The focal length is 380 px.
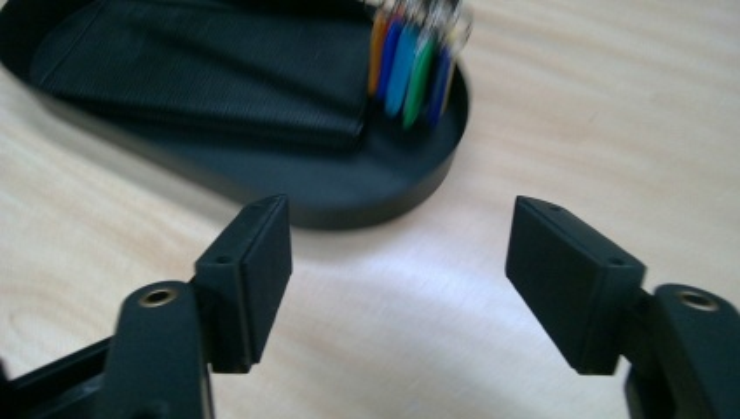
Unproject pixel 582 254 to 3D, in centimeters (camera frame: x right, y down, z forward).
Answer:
(4.2, 0.9, 7.5)

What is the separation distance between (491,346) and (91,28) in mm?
296

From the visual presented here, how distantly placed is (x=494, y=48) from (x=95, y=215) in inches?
10.79

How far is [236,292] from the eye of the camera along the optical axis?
72 mm

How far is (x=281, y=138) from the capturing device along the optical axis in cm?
21.9

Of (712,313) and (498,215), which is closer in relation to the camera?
(712,313)

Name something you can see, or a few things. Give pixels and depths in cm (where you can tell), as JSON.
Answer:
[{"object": "ribbed black mat", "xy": [201, 79], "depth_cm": 22.0}, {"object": "oval tray", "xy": [349, 198]}]

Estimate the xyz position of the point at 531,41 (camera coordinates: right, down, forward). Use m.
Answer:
(0.121, -0.125, 0.280)

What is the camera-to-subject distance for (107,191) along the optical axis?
0.666 ft

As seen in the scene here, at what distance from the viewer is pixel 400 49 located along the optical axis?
194 mm

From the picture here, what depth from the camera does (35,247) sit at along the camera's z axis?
0.186 meters

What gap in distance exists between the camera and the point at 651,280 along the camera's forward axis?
0.189 meters

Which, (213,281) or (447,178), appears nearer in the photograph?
(213,281)

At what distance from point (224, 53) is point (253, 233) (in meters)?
0.192

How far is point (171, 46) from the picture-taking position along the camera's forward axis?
0.233 m

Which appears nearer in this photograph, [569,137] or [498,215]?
[498,215]

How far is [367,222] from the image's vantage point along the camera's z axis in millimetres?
191
